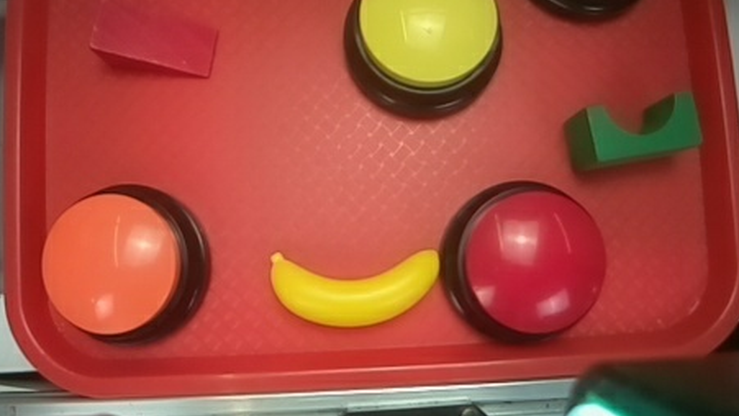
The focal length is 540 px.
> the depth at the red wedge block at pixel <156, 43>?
29.2 centimetres
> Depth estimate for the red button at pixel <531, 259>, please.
26.0 centimetres
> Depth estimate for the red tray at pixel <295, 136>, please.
29.9 centimetres
